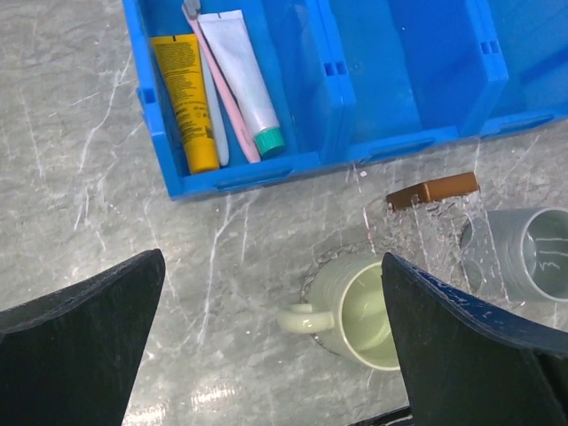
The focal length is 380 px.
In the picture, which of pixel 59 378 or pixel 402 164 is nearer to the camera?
pixel 59 378

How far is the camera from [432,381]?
0.096m

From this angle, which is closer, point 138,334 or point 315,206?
point 138,334

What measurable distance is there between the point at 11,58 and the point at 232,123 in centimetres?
22.0

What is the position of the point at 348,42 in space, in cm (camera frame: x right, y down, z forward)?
(7.4, -19.6, 43.9)

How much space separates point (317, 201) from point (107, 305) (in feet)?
1.054

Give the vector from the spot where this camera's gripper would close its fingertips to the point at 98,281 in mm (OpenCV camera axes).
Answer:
(-47, 1, -43)

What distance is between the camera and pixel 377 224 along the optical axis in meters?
0.422

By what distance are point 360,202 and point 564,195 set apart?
0.274 meters

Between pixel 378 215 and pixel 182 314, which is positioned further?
pixel 378 215

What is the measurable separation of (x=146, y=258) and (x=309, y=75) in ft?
0.854

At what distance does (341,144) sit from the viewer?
1.129ft

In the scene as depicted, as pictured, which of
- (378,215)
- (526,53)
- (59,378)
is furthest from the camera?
(526,53)

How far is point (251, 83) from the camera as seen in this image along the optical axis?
38.2 centimetres

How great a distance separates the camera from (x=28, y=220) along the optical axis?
0.356 metres

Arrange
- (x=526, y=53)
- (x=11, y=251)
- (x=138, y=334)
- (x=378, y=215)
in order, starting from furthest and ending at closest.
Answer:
1. (x=526, y=53)
2. (x=378, y=215)
3. (x=11, y=251)
4. (x=138, y=334)

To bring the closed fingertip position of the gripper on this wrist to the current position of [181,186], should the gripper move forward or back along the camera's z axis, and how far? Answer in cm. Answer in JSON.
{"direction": "forward", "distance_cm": 17.7}

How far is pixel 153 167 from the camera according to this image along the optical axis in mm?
384

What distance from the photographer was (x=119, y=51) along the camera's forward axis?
39.1 centimetres

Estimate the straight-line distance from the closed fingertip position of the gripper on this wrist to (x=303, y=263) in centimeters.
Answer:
25.6

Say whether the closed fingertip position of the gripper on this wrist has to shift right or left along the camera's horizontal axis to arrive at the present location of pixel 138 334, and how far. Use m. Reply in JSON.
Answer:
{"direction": "left", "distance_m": 0.043}

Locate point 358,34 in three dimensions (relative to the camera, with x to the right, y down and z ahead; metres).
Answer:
(0.086, -0.207, 0.443)

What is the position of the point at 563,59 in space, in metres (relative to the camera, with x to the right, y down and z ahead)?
(0.311, -0.172, 0.421)

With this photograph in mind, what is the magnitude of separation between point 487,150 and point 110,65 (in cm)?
43.6

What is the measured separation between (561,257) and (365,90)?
0.277m

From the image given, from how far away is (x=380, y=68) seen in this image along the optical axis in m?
0.443

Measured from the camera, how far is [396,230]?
16.76 inches
